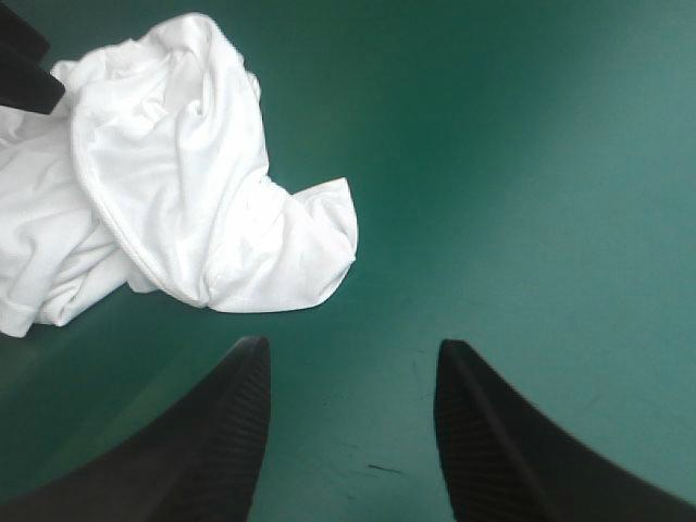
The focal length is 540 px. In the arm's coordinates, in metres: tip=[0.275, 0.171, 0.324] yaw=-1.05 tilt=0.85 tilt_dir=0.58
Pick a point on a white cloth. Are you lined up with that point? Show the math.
White cloth: at (141, 185)
Spot straight below the gripper: (368, 471)
Error right in the image ≈ -0.167 m
Error up in the image ≈ 0.189 m
Image right, in the arm's axes = (cos(yaw), sin(yaw)) = (cos(-1.05), sin(-1.05)) = (0.498, -0.867)
Image up, in the arm's axes = (-sin(yaw), cos(yaw)) = (0.867, 0.498)
Move = error right × image right + error up × image up = -0.167 × (0.498, -0.867) + 0.189 × (0.867, 0.498) = (0.081, 0.239) m
Goal = tip + move = (0.275, 0.171) + (0.081, 0.239) = (0.356, 0.410) m
Length of the move = √(0.081² + 0.239²) = 0.252 m
Lined up (within 0.02 m)? 0.252 ≥ 0.02, so no
